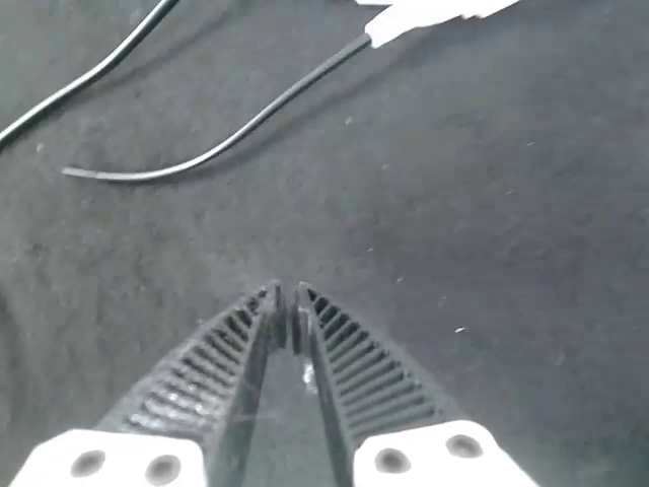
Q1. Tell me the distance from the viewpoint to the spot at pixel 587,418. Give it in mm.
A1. It's about 146 millimeters away.

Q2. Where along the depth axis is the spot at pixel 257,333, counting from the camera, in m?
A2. The spot at pixel 257,333 sits about 0.109 meters away.

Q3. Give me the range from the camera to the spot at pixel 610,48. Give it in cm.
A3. 15.4 centimeters.

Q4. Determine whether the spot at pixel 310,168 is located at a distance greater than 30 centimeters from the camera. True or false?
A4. false

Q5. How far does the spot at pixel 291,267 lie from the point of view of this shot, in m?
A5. 0.165 meters or so.

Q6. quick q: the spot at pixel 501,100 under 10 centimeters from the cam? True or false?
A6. false

